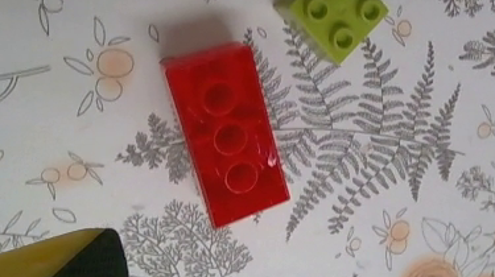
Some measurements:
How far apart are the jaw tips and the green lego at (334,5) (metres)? 0.123
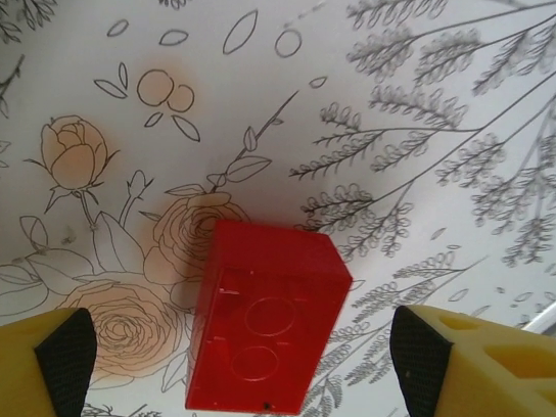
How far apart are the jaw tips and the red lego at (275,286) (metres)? 0.013
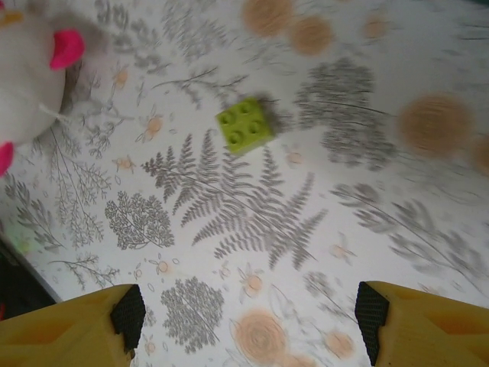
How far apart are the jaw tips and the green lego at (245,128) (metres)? 0.140
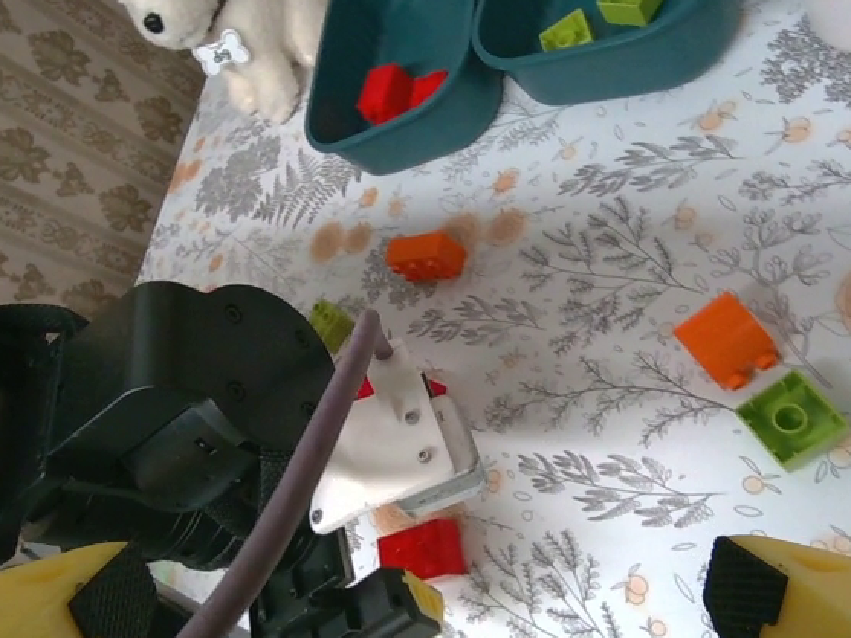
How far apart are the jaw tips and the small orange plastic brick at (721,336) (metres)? 0.235
